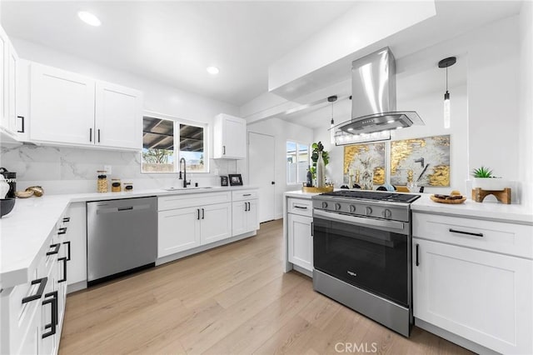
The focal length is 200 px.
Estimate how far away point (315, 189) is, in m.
2.303
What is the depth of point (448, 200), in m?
1.498
